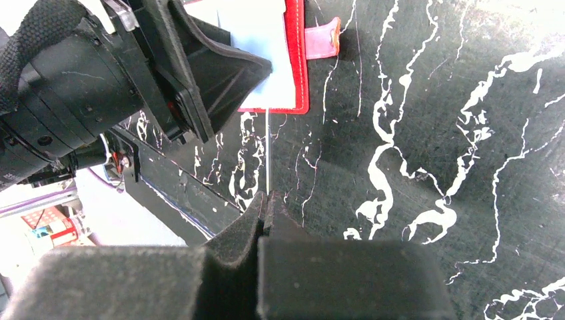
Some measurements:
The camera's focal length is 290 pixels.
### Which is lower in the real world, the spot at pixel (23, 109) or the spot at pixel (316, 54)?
spot at pixel (316, 54)

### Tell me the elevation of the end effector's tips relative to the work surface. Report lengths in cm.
9.4

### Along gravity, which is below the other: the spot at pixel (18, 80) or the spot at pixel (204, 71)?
spot at pixel (204, 71)

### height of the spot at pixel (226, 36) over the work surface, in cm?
1.9

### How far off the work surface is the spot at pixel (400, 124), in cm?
0.0

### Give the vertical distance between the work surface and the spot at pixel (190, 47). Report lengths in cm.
9.0

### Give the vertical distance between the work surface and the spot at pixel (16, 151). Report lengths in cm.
17.1

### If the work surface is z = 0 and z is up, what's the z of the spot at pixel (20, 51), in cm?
15.9

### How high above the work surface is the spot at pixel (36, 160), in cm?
16.4

